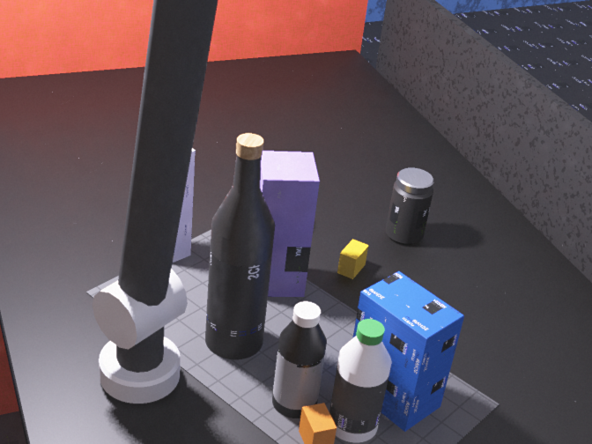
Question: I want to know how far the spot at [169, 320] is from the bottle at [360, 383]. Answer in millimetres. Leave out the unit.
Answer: 233

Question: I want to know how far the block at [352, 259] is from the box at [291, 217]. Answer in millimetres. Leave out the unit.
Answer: 155

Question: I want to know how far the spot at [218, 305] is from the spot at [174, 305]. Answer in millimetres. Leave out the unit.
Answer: 84

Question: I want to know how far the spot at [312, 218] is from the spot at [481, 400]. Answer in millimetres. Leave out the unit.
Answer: 317

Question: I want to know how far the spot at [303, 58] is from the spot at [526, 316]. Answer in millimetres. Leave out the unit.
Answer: 860

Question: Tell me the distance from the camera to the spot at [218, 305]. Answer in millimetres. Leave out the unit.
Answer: 1143

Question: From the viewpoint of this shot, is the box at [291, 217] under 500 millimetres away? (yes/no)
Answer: no

